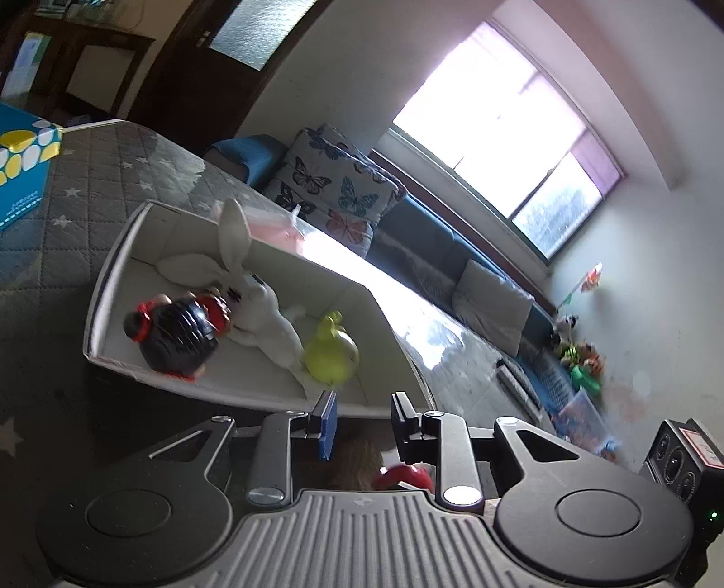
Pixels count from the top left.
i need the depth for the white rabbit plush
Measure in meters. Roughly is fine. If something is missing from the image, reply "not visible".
Roughly 0.28 meters.
